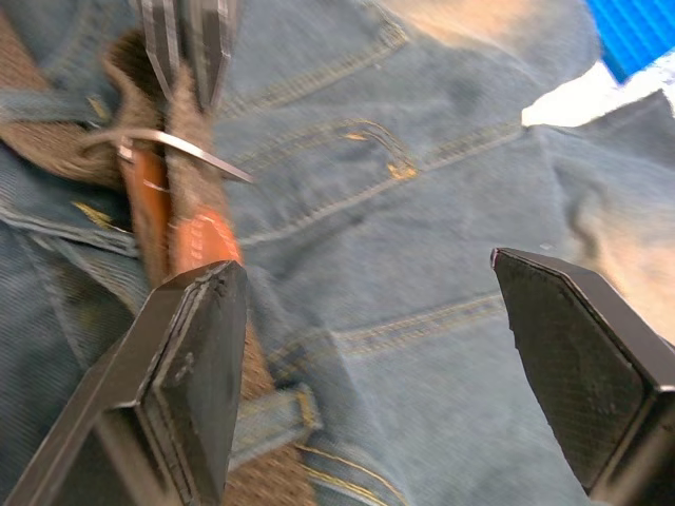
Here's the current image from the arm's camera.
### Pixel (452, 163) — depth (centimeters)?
around 22.2 cm

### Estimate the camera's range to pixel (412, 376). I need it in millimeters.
around 180 mm

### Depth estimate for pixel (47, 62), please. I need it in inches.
around 6.5 in

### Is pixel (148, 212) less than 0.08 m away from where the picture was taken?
no

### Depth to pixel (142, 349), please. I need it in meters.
around 0.062 m

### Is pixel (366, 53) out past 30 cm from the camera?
no

